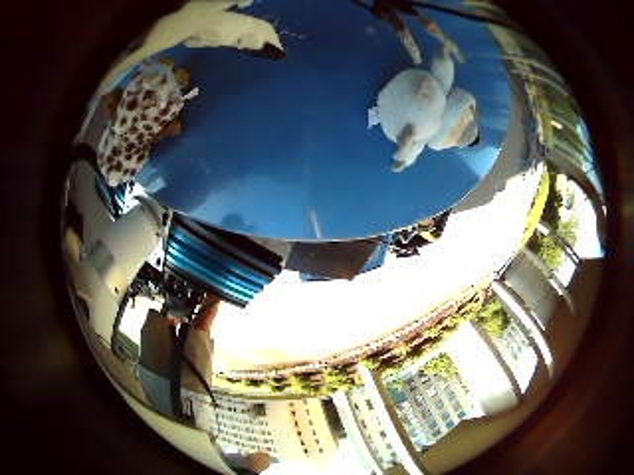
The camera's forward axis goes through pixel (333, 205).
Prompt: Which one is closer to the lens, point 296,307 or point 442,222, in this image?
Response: Point 442,222.

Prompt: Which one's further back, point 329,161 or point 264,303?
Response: Point 264,303.

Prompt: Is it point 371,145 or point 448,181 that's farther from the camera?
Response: Point 448,181.

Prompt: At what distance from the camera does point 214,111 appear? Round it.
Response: 11 centimeters.

